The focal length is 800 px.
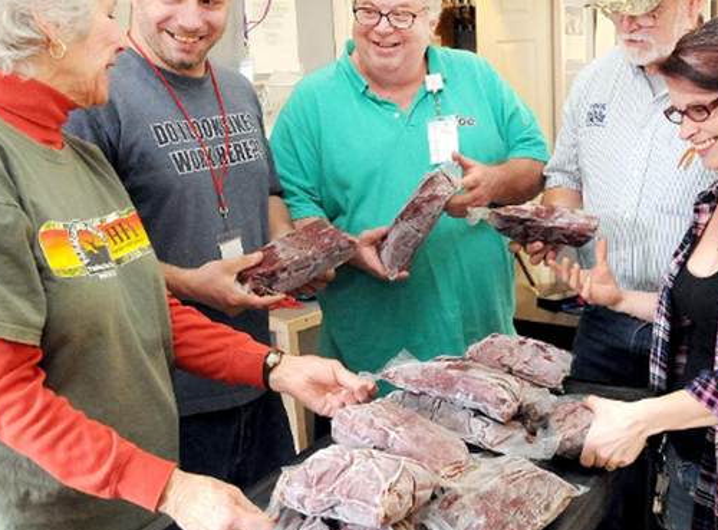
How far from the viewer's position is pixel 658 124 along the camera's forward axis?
6.64 ft

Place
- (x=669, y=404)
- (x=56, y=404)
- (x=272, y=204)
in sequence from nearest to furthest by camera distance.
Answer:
(x=56, y=404)
(x=669, y=404)
(x=272, y=204)

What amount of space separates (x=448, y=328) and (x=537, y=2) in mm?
3774

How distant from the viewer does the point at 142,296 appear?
137 centimetres

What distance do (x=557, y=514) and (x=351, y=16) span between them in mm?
3147

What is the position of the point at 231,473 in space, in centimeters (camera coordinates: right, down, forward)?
(-30, 50, 192)

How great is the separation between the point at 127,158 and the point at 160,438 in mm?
678

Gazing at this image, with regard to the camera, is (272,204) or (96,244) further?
(272,204)

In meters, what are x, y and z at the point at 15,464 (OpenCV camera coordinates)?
(-0.52, 0.30, 1.21)

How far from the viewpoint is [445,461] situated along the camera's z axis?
1.20m

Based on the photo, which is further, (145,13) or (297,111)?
(297,111)

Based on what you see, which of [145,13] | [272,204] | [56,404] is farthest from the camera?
[272,204]

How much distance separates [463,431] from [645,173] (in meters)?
0.99

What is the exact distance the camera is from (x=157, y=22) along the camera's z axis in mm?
1820

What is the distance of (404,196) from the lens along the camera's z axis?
2.20 meters

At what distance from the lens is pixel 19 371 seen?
3.59 ft

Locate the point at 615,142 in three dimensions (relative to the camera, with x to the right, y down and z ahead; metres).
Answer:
(0.68, -0.32, 2.11)

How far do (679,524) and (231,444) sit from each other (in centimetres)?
102

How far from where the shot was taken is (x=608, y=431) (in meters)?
1.30

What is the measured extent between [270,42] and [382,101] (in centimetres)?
147

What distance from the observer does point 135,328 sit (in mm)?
1341

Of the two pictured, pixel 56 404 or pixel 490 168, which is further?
pixel 490 168

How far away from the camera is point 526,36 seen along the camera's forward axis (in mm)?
5415
